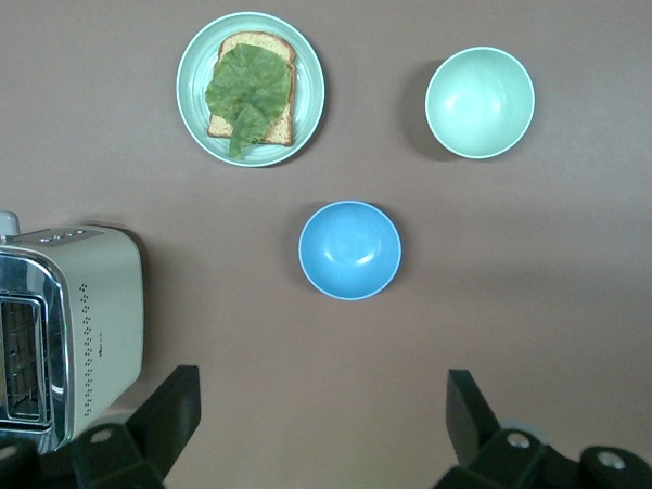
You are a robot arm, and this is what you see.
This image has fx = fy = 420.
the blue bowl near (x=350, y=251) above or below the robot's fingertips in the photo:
above
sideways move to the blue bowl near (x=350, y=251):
0.01 m right
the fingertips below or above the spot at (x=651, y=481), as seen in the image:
above
